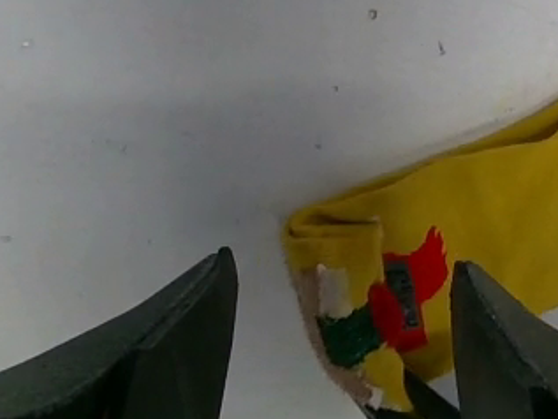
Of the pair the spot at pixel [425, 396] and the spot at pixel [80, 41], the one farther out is the spot at pixel [425, 396].
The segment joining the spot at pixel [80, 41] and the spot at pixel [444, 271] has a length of 131 mm.
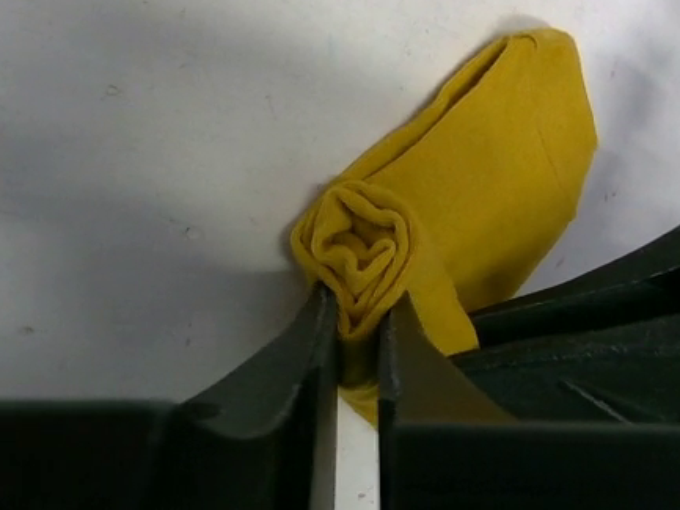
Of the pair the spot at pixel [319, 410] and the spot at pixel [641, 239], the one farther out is the spot at pixel [641, 239].
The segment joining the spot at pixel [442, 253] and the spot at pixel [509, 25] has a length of 72 mm.
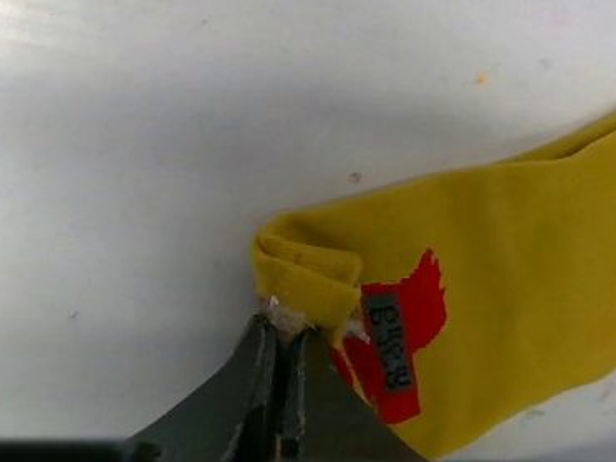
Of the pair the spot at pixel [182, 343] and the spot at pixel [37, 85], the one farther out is the spot at pixel [182, 343].
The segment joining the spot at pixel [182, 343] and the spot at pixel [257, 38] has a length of 75 mm.
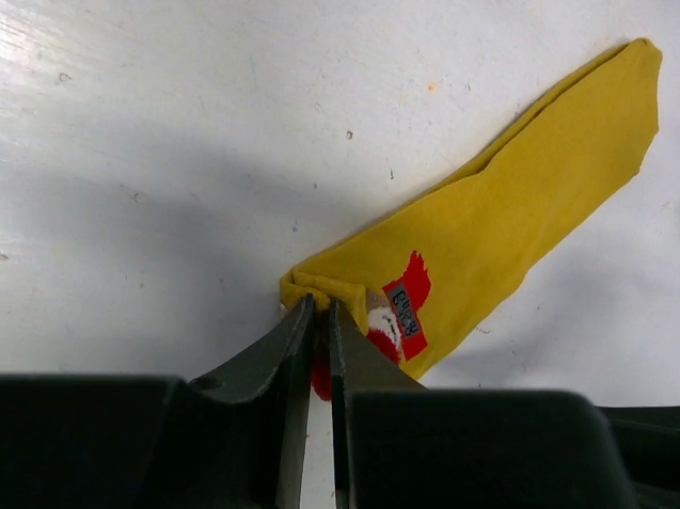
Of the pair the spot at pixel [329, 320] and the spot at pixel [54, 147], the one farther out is the spot at pixel [329, 320].
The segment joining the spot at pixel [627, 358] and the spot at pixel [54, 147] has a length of 431 mm.
